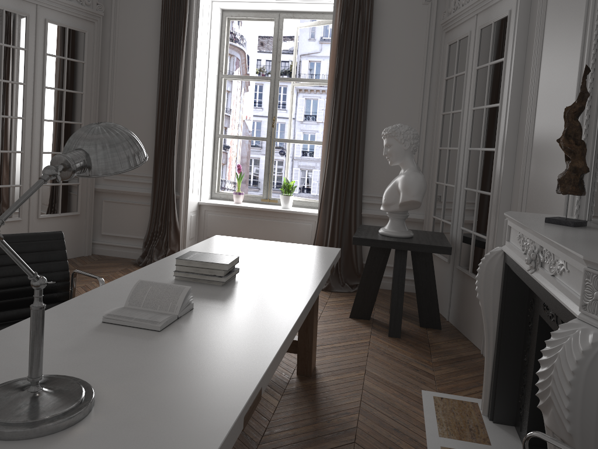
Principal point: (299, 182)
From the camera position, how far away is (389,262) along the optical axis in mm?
5419

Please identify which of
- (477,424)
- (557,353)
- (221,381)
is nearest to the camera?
(221,381)

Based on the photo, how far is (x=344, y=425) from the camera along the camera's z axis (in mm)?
2670

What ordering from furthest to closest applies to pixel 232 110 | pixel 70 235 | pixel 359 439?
pixel 232 110
pixel 70 235
pixel 359 439

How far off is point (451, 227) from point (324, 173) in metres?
1.42

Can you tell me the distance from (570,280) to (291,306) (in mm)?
1062

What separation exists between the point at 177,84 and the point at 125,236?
1849 millimetres

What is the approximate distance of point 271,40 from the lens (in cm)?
909

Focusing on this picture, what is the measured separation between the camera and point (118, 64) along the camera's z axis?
5.89 meters

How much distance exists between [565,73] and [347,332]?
239 centimetres

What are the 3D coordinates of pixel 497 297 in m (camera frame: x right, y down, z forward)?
(1.09, 0.63, 2.83)

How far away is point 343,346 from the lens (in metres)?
3.75

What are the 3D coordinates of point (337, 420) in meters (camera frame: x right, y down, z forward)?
(0.20, 1.25, 2.72)

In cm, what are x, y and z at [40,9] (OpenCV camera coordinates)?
(-257, -172, 513)

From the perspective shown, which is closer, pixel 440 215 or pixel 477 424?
pixel 477 424

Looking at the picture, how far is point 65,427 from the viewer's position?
1156mm

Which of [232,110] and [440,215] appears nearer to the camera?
[440,215]

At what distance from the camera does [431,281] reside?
426 centimetres

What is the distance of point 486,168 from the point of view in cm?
398

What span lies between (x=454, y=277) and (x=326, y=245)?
1407mm

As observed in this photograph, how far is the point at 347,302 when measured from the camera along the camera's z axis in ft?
15.9

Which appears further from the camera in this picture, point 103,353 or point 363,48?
point 363,48

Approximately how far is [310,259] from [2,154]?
3.50 metres
